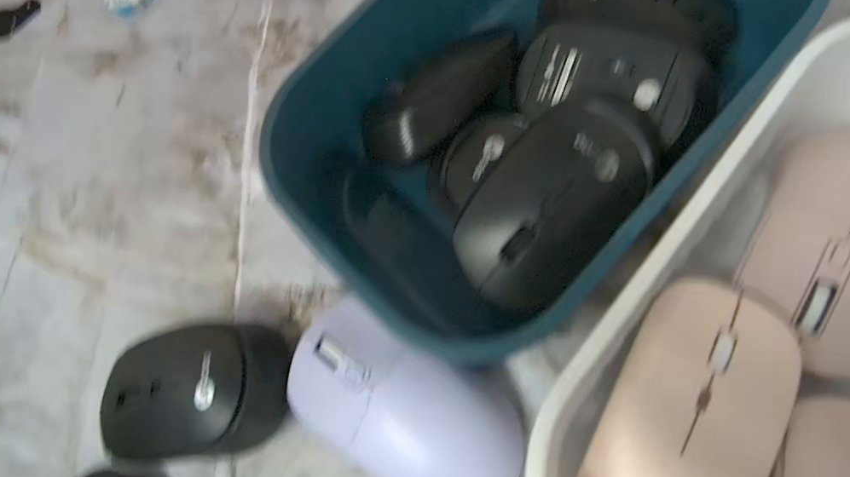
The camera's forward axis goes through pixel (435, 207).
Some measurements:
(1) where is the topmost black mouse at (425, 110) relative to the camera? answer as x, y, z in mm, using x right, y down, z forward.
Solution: (-3, -41, 267)
